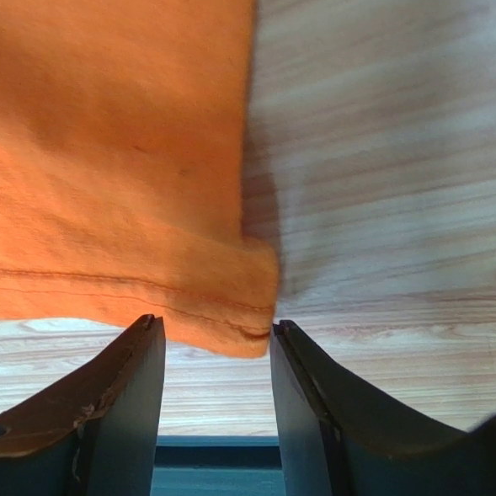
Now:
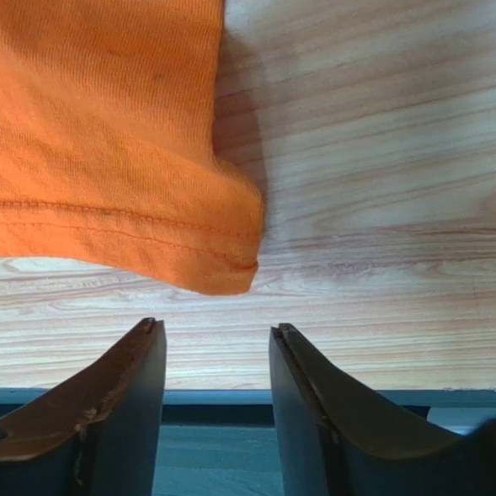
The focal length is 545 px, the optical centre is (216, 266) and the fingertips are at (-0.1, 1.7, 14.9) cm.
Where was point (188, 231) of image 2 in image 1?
[205, 299]
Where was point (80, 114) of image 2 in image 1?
[99, 195]
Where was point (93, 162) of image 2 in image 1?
[109, 236]
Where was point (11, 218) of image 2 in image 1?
[25, 286]
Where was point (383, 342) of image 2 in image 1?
[399, 394]
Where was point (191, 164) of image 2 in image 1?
[208, 240]
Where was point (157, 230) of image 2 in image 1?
[171, 297]
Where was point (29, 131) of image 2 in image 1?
[47, 208]
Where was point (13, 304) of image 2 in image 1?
[28, 360]
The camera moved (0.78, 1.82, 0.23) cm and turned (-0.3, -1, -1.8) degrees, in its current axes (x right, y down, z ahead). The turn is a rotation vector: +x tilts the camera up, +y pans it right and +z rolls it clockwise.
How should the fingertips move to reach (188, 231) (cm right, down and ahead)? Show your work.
In image 1: (205, 299)
Lens distortion: small
Without the rotation = (205, 299) rotated by (0.3, 1, 1.8) degrees = (214, 296)
Parallax in y = 296 - 231 = 65 px
Pixels from centre = 296 - 266 = 30 px
Depth = (focal length × move down - pixels from centre × move ahead) / parallax = (545 × 1.82 - 30 × 0.23) / 65 = (991.9 - 6.9) / 65 = 985 / 65 = 15.2 cm
Right of the camera = (x - centre x) × depth / focal length = (188 - 216) × 15.2 / 545 = -0.8 cm
Down from the camera = (y - centre y) × depth / focal length = (231 - 266) × 15.2 / 545 = -1.0 cm
Offset = (right, down, depth) - fingertips = (-0.8, -1.0, 15.2) - (-0.1, 1.7, 14.9) = (-0.7, -2.7, 0.3) cm
Would the fingertips close on that exact spot? no
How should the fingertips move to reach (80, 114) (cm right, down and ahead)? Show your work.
In image 1: (99, 195)
Lens distortion: small
Without the rotation = (99, 195) rotated by (0.3, 1, 1.8) degrees = (111, 189)
Parallax in y = 189 - 114 = 75 px
Pixels from centre = 189 - 266 = -77 px
Depth = (focal length × move down - pixels from centre × move ahead) / parallax = (545 × 1.82 - (-77) × 0.23) / 75 = (991.9 - (-17.71)) / 75 = 1009.61 / 75 = 13.5 cm
Right of the camera = (x - centre x) × depth / focal length = (80 - 216) × 13.5 / 545 = -3.4 cm
Down from the camera = (y - centre y) × depth / focal length = (114 - 266) × 13.5 / 545 = -3.8 cm
Offset = (right, down, depth) - fingertips = (-3.4, -3.8, 13.5) - (-0.1, 1.7, 14.9) = (-3.3, -5.5, -1.4) cm
Would the fingertips close on that exact spot? no
